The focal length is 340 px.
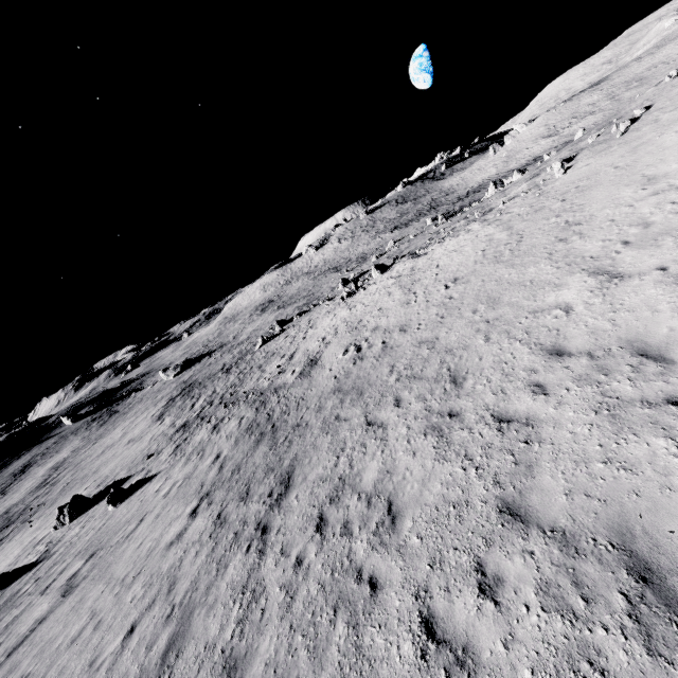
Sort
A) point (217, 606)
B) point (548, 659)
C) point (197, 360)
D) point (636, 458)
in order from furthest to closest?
point (197, 360) → point (217, 606) → point (636, 458) → point (548, 659)

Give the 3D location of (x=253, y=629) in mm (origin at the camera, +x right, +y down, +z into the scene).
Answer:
(-1670, 5693, 6637)

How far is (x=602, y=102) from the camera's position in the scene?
62.0 meters

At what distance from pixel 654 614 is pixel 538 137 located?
8979cm

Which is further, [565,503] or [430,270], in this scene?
[430,270]

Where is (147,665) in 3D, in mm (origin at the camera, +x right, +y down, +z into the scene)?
(-4158, 7106, 7371)

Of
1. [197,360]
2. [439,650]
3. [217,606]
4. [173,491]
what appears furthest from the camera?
[197,360]

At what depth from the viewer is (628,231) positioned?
974 centimetres

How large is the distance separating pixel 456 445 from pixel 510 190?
22.8 meters

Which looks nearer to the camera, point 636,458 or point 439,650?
point 439,650

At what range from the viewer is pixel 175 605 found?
8539mm

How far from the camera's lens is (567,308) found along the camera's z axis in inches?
354

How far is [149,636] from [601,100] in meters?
92.3

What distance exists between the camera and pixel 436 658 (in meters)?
4.58

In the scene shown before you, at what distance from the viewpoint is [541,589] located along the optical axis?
4504mm

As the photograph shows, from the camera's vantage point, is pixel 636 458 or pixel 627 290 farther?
pixel 627 290

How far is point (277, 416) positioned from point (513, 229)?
14222mm

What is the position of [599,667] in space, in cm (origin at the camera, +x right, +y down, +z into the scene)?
(281, 355, 366)

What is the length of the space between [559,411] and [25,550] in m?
31.6

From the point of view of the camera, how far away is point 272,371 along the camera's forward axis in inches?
974

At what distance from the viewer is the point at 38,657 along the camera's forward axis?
10000 millimetres

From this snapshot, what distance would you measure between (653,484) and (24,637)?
1846 cm

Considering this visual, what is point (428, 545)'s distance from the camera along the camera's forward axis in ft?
19.7
